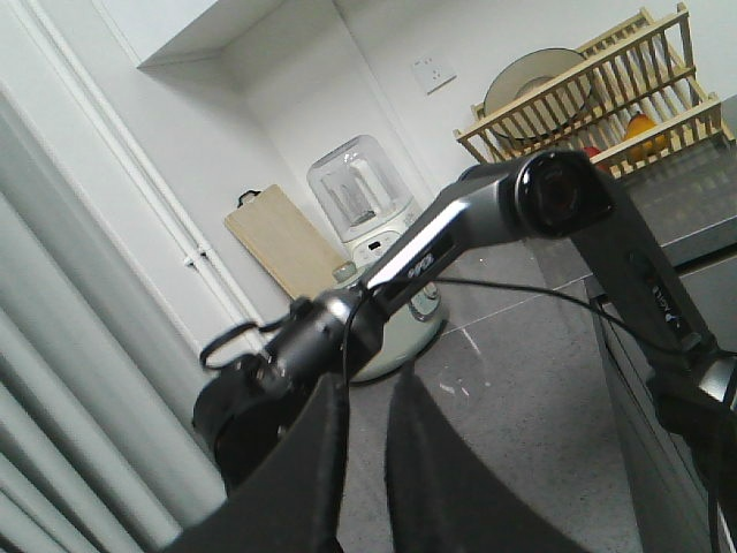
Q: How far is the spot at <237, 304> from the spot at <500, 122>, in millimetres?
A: 626 millimetres
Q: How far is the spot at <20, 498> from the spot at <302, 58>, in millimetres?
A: 1129 millimetres
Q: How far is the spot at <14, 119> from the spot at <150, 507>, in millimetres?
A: 614 millimetres
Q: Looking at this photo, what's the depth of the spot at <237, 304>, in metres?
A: 1.11 metres
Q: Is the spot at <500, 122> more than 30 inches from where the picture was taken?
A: Yes
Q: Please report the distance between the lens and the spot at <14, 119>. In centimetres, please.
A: 88 centimetres
